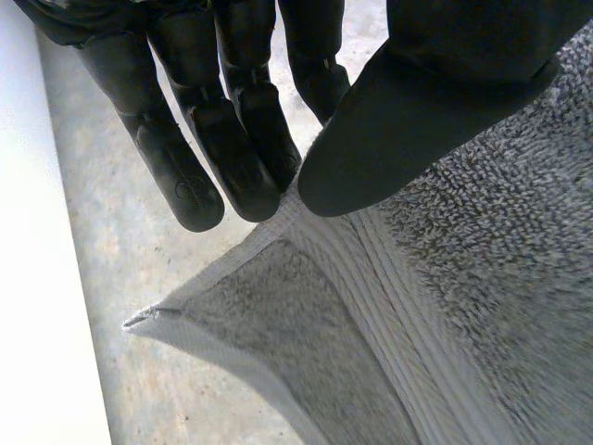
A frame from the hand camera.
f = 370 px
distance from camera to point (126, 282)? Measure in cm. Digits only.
62.1
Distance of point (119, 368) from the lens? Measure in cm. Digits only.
56.8
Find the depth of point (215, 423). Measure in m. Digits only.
0.527
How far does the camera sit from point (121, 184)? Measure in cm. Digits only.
69.3
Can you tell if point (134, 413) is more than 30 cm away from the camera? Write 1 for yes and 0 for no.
1
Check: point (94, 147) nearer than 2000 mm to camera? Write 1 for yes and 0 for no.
1
